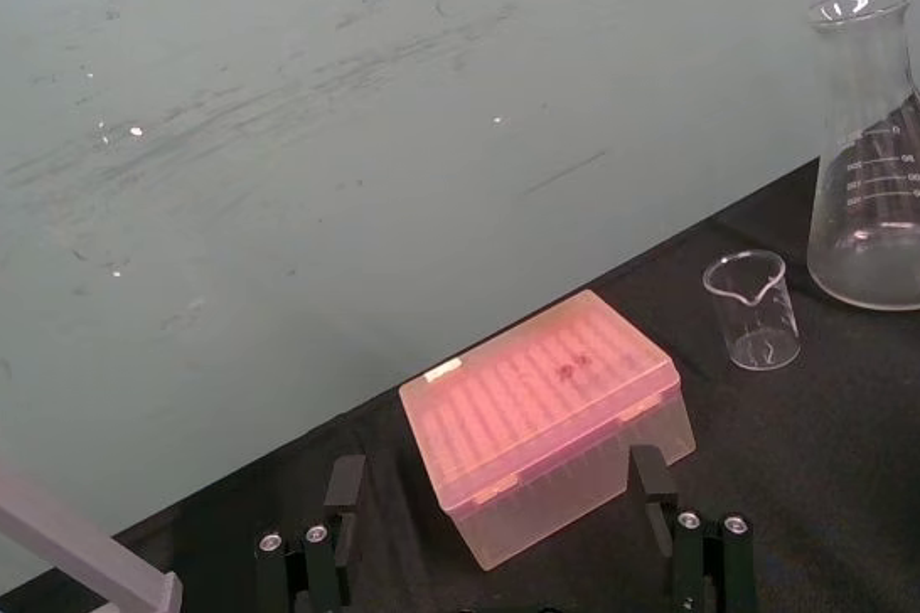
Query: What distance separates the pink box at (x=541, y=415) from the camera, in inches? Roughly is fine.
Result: ~11 inches
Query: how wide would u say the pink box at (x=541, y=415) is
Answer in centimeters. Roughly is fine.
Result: ~11 centimeters
